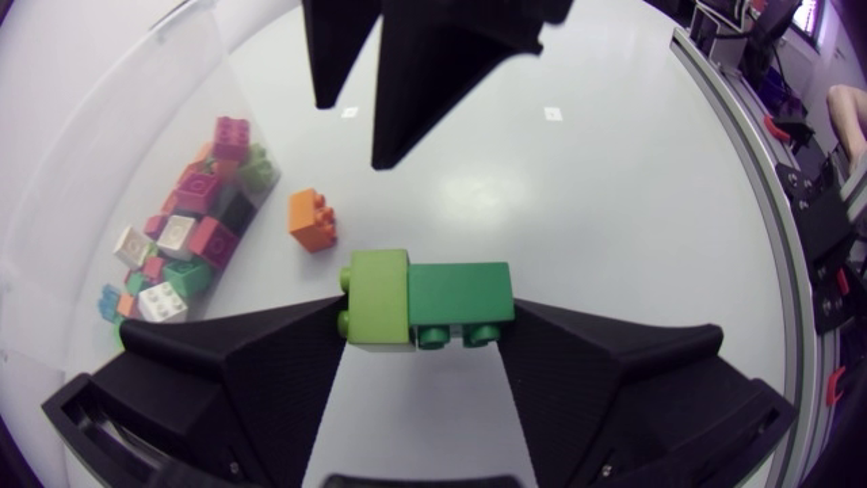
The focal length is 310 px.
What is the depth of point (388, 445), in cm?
13.6
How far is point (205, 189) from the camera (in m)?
0.18
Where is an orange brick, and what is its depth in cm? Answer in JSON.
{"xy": [312, 216], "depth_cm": 18.9}
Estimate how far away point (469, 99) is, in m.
0.27
